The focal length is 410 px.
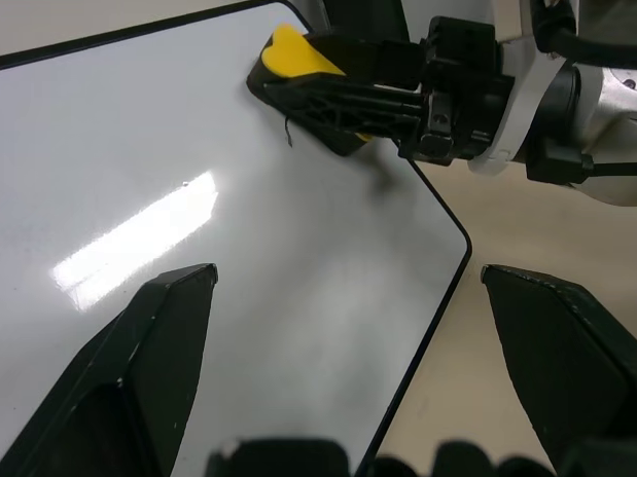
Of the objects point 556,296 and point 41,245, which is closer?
point 556,296

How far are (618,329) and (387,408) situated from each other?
0.166m

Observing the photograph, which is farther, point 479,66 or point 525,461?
point 479,66

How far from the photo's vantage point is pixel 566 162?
7.54 inches

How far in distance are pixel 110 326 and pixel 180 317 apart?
0.013 m

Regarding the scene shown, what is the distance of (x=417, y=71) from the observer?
20.8 centimetres

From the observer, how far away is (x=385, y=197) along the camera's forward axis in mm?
265

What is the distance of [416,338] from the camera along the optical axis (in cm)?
24.2

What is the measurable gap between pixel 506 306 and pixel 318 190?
0.509ft

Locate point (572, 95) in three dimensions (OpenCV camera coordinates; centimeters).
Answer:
(11.8, -6.7, 18.8)

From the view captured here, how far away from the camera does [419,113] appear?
0.198 m

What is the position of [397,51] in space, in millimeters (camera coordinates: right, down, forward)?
(40, -95, 206)

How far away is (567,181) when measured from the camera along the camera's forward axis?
200mm

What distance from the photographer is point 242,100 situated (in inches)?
8.87

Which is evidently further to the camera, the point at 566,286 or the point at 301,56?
the point at 301,56

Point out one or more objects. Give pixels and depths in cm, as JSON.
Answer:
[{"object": "faint thin dark stroke", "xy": [287, 132], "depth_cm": 23.1}]

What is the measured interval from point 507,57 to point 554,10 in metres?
0.043

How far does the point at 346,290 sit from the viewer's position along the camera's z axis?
23.8 cm
